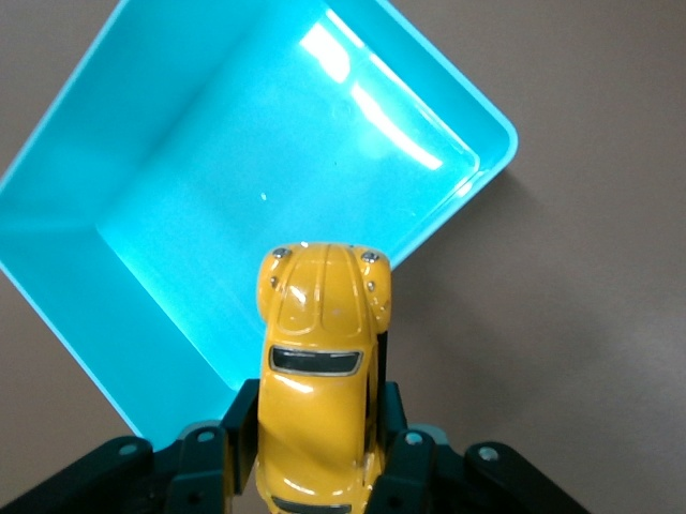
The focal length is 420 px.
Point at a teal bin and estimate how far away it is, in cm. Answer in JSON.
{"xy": [220, 131], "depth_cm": 36.1}
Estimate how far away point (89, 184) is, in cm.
35.8
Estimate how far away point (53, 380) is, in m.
0.448
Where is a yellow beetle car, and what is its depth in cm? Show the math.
Location: (323, 293)
Edge pixels: (260, 378), (377, 379)
Size in pixels = sqrt((377 - 260)^2 + (379 - 378)^2) = 117 px
Physical size: about 3.9 cm
Distance from the camera = focal length * physical size / size in pixels = 420 * 3.9 / 117 = 14.0 cm
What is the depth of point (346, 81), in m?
0.329
